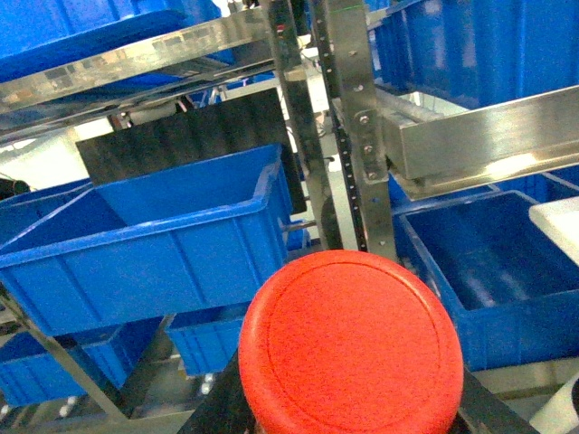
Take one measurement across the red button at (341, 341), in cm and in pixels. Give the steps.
Real size ≈ 3.9 cm
Opposite edges: (239, 341), (459, 341)
Apparent size = 459 - 239 = 220 px
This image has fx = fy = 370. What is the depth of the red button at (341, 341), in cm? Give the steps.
Depth = focal length · real size / apparent size = 370 · 3.9 / 220 = 6.6 cm
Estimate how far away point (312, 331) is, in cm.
6.5
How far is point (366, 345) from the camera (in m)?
0.065
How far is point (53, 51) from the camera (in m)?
0.488
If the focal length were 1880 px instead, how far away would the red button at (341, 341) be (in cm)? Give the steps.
Depth = focal length · real size / apparent size = 1880 · 3.9 / 220 = 33.3 cm
